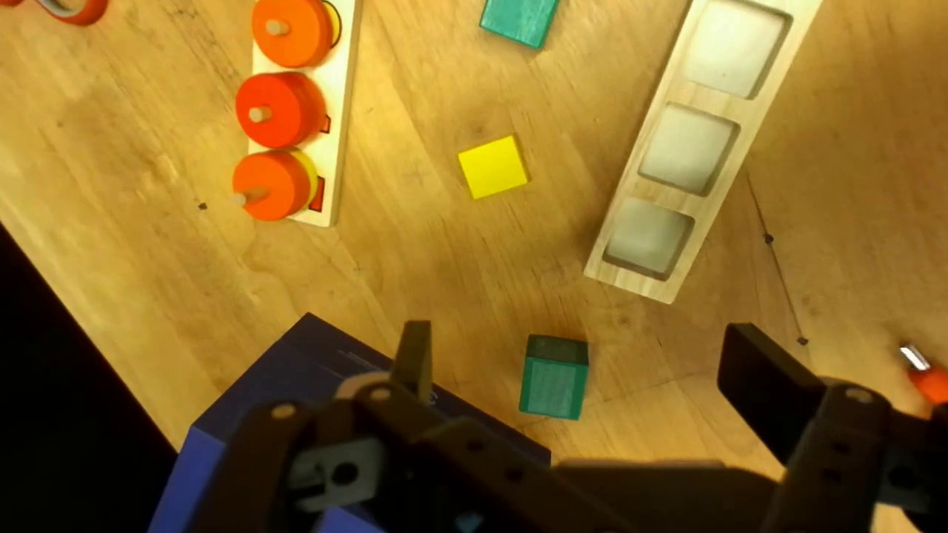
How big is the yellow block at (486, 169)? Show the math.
Physical span ≈ 3.1 cm
Edge pixels: (466, 177), (519, 159)
Span in the image = √((519 − 466)² + (177 − 159)²) = 56 px
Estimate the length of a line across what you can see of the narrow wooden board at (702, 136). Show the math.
Physical span ≈ 5.3 cm
Edge pixels: (648, 110), (744, 157)
Span in the image = √((744 − 648)² + (157 − 110)²) = 107 px
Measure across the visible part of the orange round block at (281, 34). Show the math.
Physical span ≈ 3.8 cm
Edge pixels: (253, 34), (332, 34)
Span in the image = 332 − 253 = 79 px
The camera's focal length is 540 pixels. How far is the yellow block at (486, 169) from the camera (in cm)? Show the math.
Distance = focal length × physical span / span in the image = 540 × 3.1 / 56 = 29.9 cm
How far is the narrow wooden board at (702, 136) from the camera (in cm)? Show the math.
Distance = focal length × physical span / span in the image = 540 × 5.3 / 107 = 26.7 cm
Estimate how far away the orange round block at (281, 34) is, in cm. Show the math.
Distance = focal length × physical span / span in the image = 540 × 3.8 / 79 = 26.0 cm
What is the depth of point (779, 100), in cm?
27.0
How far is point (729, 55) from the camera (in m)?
0.264
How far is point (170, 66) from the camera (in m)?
0.316
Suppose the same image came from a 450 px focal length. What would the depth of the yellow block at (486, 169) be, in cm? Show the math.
Distance = focal length × physical span / span in the image = 450 × 3.1 / 56 = 24.9 cm
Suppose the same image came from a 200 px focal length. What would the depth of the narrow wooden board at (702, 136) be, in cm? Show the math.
Distance = focal length × physical span / span in the image = 200 × 5.3 / 107 = 9.9 cm
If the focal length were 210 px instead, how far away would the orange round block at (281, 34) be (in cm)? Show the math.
Distance = focal length × physical span / span in the image = 210 × 3.8 / 79 = 10.1 cm
